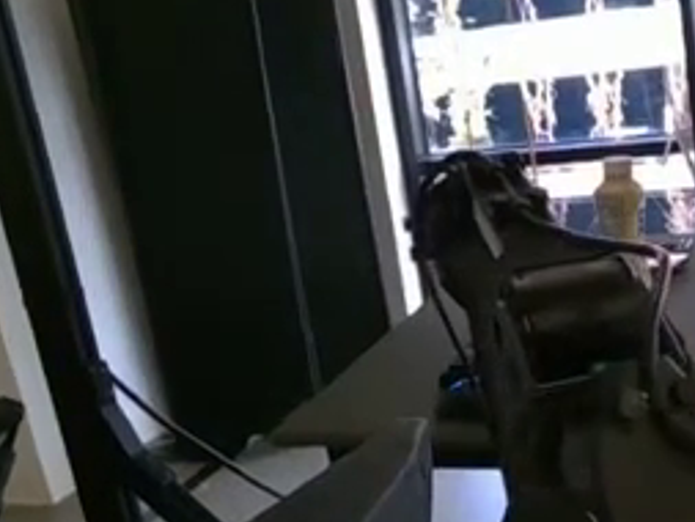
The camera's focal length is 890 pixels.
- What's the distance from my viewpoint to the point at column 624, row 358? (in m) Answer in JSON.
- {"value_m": 0.41}
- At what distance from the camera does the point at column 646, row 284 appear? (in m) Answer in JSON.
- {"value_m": 0.42}
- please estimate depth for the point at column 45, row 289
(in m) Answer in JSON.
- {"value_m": 0.72}
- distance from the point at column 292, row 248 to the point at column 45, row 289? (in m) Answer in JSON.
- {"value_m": 2.61}
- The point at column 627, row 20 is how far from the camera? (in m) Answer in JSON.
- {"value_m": 3.27}
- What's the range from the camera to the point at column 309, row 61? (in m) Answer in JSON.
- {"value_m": 3.32}
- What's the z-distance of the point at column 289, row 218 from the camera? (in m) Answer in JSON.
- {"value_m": 3.32}
